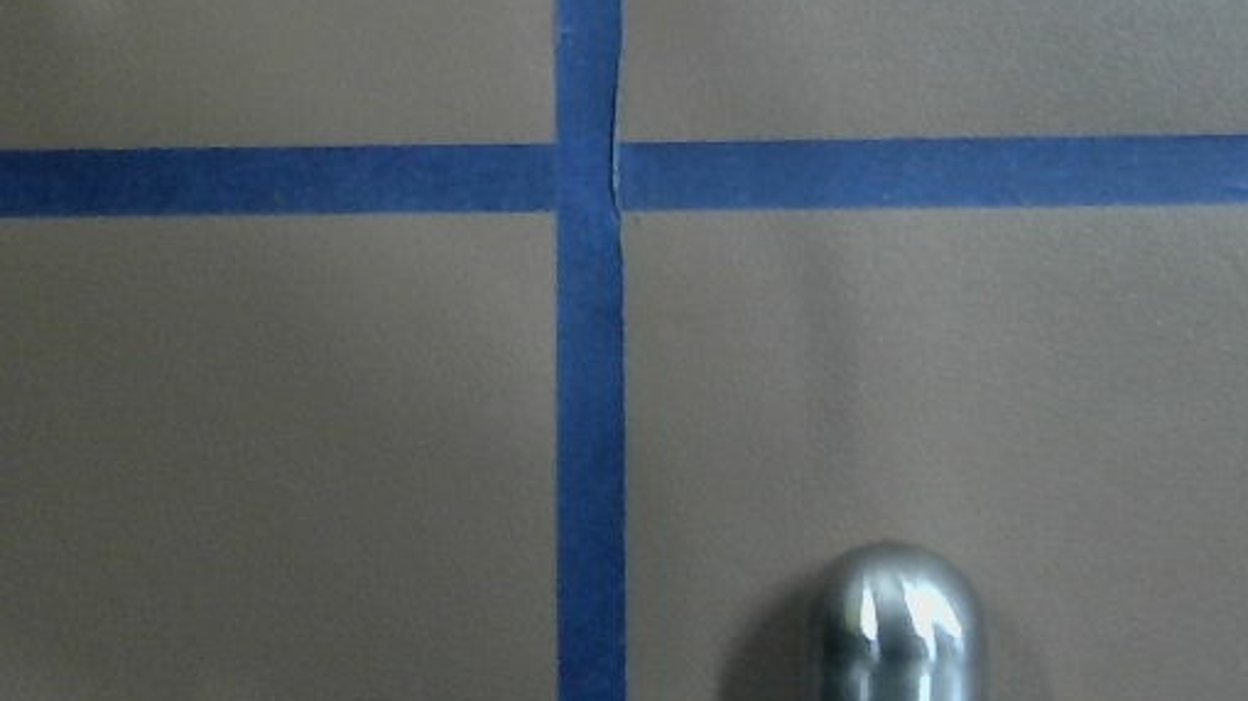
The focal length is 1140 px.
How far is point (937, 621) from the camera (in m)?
0.153
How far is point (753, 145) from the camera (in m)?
0.162
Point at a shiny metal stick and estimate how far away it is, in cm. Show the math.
Pixel: (896, 626)
Opposite edges: (821, 688), (981, 690)
Size in the image = √((981 − 821)² + (690 − 688)²) = 160 px
True size ≈ 2.2 cm
Depth = focal length × true size / size in the image = 1140 × 2.2 / 160 = 15.7 cm
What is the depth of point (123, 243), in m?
0.164
